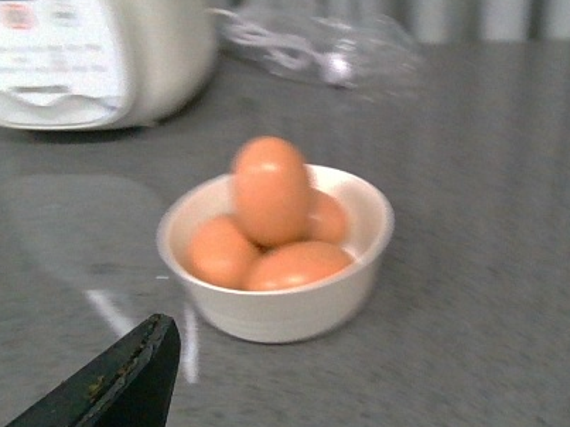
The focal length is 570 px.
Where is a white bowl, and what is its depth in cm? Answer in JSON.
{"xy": [292, 316], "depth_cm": 26.9}
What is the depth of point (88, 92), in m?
0.458
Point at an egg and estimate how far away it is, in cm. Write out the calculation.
Pixel: (292, 266)
Endpoints: (248, 275), (347, 253)
Apparent span = √((347 - 248)² + (275 - 253)²) = 101 px
Actual span ≈ 5.1 cm
Depth = focal length × actual span / apparent span = 570 × 5.1 / 101 = 28.8 cm
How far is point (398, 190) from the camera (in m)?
0.416
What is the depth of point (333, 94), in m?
0.589
